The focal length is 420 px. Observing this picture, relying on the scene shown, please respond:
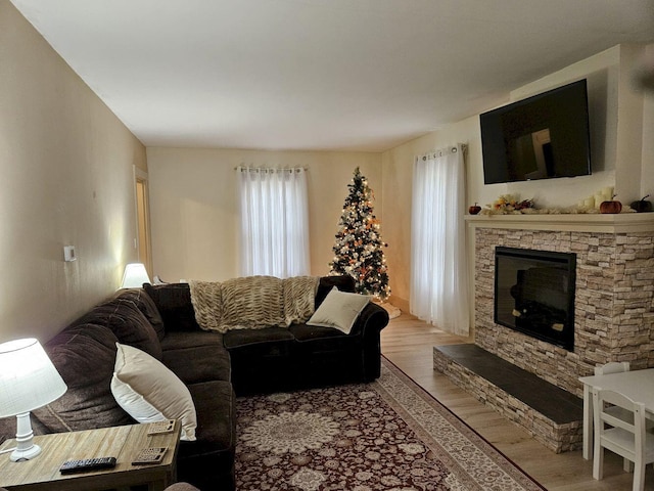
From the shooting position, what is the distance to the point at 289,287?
14.0 ft

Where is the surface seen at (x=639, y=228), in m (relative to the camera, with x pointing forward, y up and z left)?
(2.70, 0.11, -1.99)

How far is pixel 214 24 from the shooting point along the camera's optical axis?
230 cm

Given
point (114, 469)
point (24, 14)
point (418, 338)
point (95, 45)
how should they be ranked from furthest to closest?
point (418, 338)
point (95, 45)
point (24, 14)
point (114, 469)

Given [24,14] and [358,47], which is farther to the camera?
[358,47]

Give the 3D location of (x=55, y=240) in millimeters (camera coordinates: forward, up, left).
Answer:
(2494, 27, 1598)

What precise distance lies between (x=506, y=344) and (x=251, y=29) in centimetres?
321

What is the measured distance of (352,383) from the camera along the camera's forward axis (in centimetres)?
383

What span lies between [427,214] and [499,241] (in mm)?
1823

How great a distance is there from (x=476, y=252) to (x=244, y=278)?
7.69 ft

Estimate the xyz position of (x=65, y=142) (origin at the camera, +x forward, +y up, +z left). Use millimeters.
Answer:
(2740, 665, 1690)

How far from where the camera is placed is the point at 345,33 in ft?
8.03

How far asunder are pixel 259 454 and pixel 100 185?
247cm

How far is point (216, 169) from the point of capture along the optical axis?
652cm

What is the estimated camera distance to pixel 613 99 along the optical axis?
2867 mm

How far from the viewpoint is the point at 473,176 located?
4.85 metres

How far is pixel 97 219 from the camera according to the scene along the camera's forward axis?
338 centimetres

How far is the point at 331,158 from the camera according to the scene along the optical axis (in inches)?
275

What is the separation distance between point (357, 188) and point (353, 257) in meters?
1.04

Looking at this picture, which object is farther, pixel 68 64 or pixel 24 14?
pixel 68 64

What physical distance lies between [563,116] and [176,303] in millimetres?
3554

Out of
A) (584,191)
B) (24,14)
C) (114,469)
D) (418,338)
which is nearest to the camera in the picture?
(114,469)

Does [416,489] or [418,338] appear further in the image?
[418,338]
